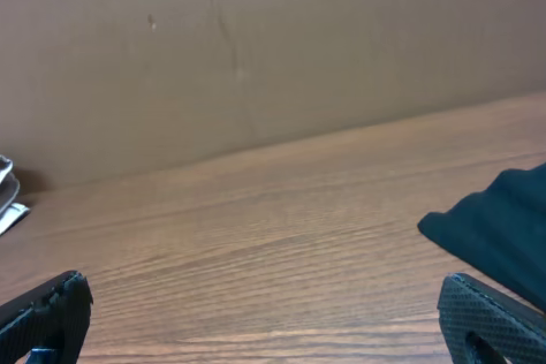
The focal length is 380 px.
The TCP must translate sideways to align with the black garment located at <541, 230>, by two hundred forty millimetres right.
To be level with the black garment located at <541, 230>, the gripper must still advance one hundred ninety-five millimetres.
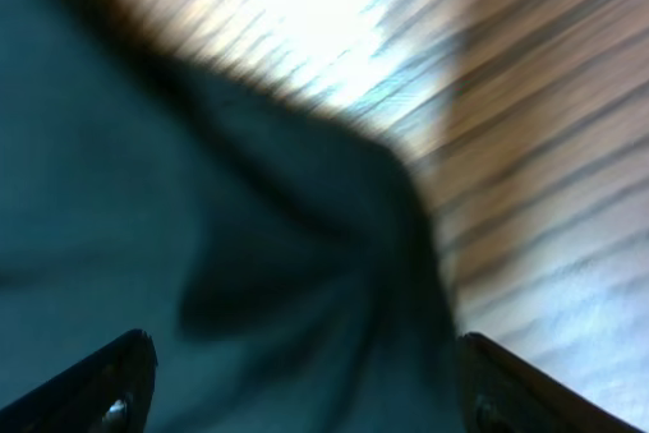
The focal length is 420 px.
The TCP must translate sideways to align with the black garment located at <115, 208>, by fifty-five millimetres left.
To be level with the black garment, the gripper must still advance thirty-seven millimetres.
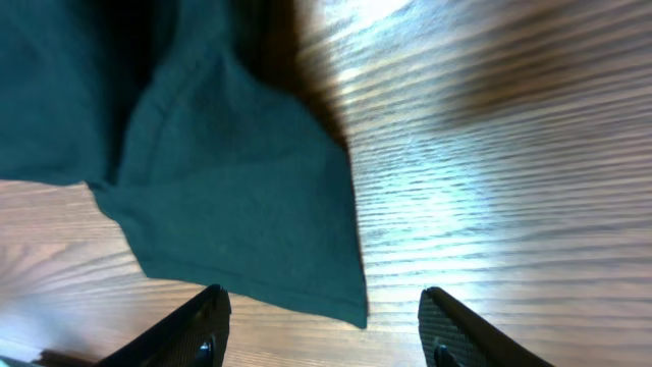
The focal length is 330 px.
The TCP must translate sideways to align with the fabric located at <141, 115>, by eighty-five millimetres left.
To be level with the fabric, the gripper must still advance eighty millimetres.
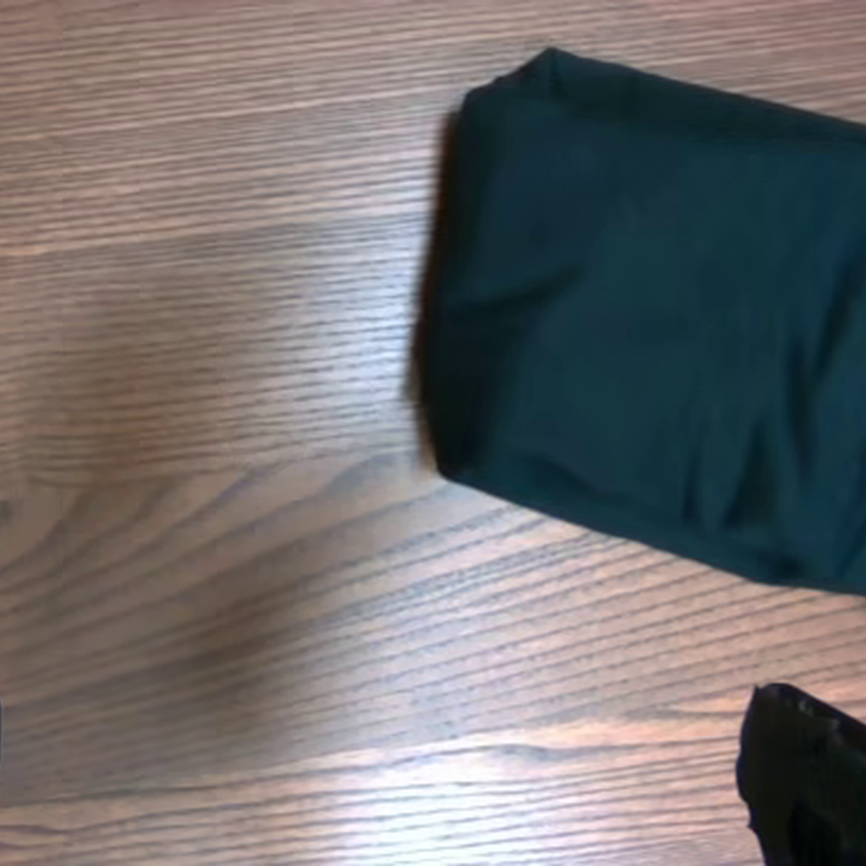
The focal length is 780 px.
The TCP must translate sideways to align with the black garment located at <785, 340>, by one hundred sixty millimetres right.
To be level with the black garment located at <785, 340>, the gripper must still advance two hundred sixteen millimetres.
